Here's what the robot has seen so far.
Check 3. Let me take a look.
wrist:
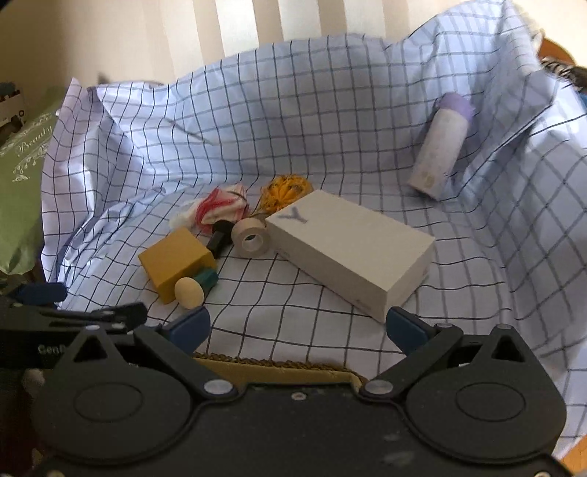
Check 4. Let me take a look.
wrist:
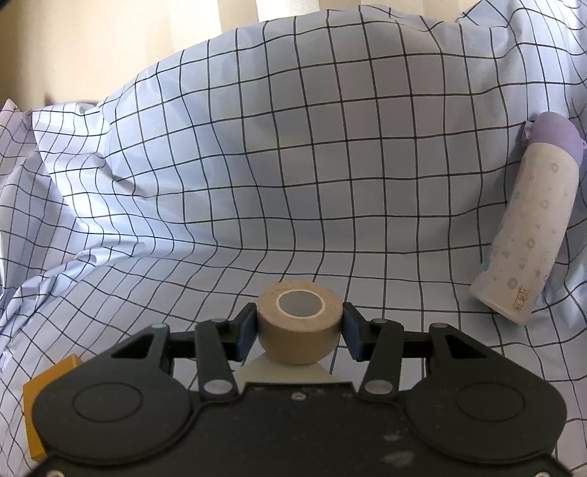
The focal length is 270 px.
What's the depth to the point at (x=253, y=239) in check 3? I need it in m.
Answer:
0.359
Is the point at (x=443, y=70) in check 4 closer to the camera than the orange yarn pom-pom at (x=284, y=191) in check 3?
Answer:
yes
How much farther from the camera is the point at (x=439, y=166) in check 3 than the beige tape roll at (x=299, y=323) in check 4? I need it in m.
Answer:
0.256
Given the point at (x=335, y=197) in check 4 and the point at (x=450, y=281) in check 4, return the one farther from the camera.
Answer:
point at (x=335, y=197) in check 4
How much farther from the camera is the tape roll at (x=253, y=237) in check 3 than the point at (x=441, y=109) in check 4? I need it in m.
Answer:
0.153
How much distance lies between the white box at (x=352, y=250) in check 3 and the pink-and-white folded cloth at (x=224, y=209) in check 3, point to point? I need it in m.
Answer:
0.214
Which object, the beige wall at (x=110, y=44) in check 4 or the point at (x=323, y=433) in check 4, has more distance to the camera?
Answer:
beige wall at (x=110, y=44) in check 4
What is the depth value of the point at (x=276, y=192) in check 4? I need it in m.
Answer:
0.292
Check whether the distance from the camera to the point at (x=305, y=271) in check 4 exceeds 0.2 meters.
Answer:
yes
